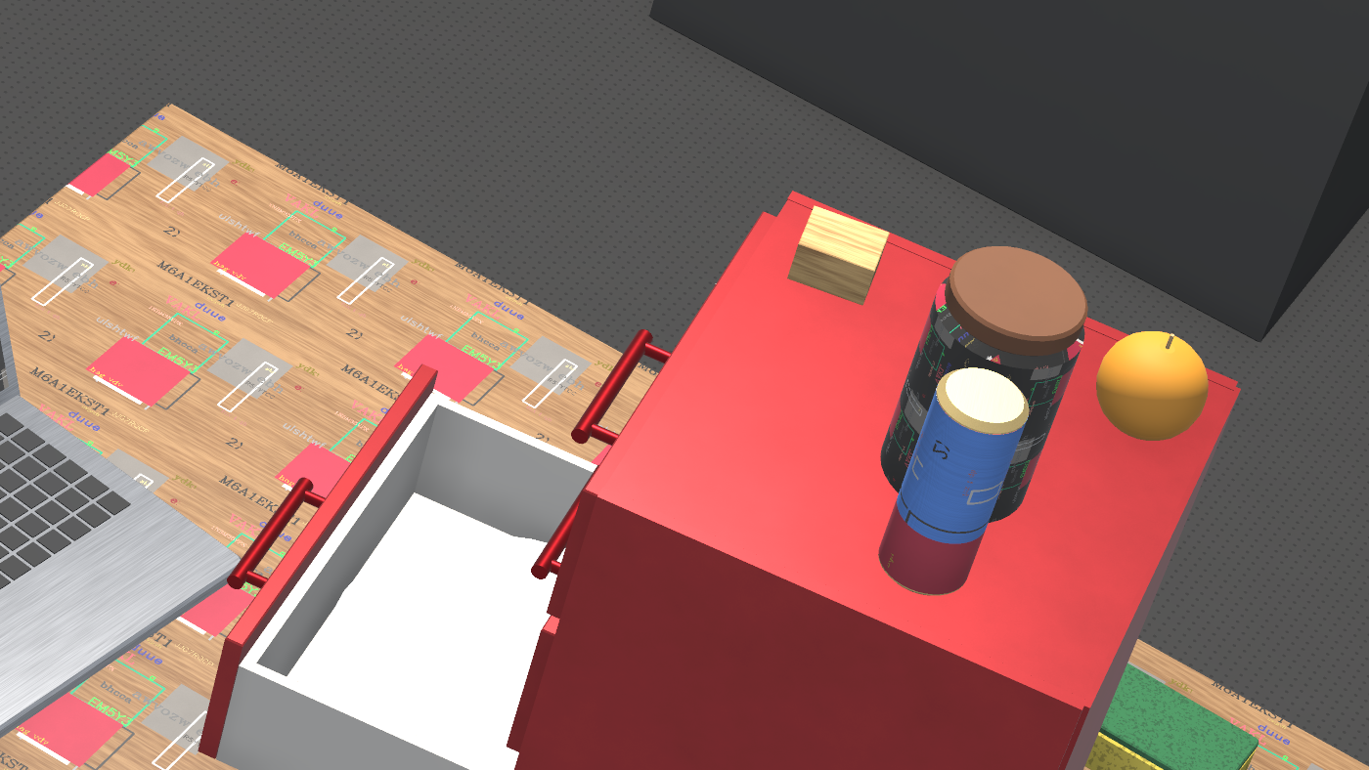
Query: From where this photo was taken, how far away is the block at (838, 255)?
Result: about 2.89 m
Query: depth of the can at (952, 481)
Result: about 2.66 m
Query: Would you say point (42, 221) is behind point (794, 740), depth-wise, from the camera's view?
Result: yes
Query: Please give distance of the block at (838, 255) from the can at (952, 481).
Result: about 0.27 m
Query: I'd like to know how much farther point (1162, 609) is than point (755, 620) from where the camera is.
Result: about 1.60 m
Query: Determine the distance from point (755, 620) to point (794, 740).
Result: about 0.09 m
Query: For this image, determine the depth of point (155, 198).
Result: about 3.37 m
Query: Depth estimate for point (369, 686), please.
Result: about 3.02 m
